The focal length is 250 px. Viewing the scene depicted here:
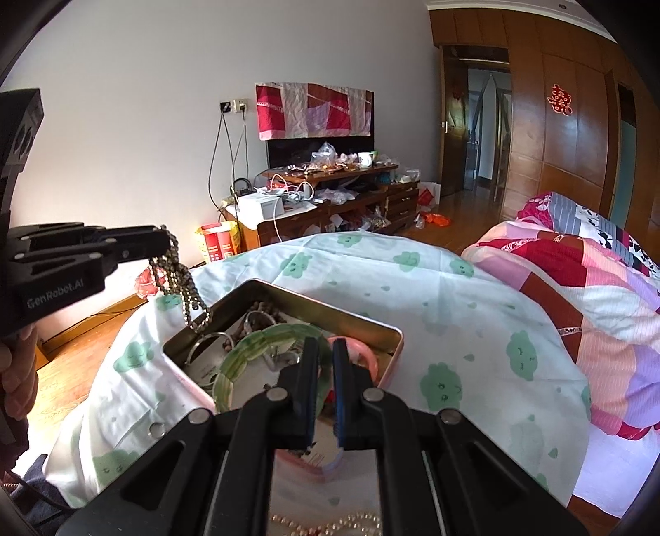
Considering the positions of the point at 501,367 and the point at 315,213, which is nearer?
the point at 501,367

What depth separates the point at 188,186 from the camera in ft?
4.023

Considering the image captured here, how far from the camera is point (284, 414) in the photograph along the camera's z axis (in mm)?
72

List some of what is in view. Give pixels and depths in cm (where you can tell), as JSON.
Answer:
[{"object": "small ring", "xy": [156, 428]}, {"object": "green jade bangle", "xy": [247, 351]}, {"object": "pink metal tin", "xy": [288, 298], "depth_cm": 29.0}]

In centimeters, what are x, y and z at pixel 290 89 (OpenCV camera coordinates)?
(-18.5, -109.8, 113.4)

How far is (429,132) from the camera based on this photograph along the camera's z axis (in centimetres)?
227.3

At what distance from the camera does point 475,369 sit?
0.726 feet

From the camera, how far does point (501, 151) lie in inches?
120.60

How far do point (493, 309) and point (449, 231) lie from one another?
1.989 m

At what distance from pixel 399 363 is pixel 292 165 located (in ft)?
4.794

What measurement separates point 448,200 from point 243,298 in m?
3.229

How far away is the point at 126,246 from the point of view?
115mm

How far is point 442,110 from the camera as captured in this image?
220.2cm

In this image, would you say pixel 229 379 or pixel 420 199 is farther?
pixel 420 199

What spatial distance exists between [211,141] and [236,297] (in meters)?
1.320

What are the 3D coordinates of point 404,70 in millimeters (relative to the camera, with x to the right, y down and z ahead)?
(795, -2030, 1708)

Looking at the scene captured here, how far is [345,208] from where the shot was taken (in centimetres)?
146.9

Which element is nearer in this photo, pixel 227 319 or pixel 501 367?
pixel 501 367
